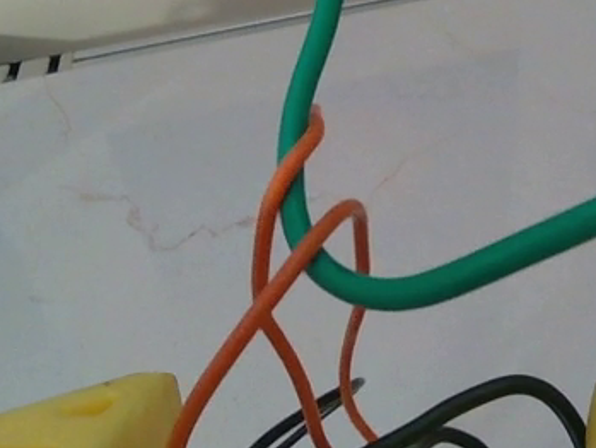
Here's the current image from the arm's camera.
Operator: Need depth of pixel (400, 163) from the camera. A rough figure will do.
Robot: 34 centimetres.
Operator: What's the spatial distance between pixel (139, 58) and pixel (489, 226)? A rough figure will do.
Robot: 28 centimetres.
Operator: In terms of distance from the camera, by what margin does pixel (77, 9) exceed pixel (489, 226)? A rough figure will do.
Robot: 25 centimetres.
Operator: As seen in the photo, which lies farther from the camera: pixel (139, 58) or pixel (525, 84)?
Robot: Pixel (139, 58).
Operator: How far is pixel (40, 330) from where the picture was taken? A rough figure will do.
Robot: 30 centimetres.
Operator: How far off is pixel (400, 93) from whoever took this picture? A rough figure will do.
Robot: 39 centimetres.
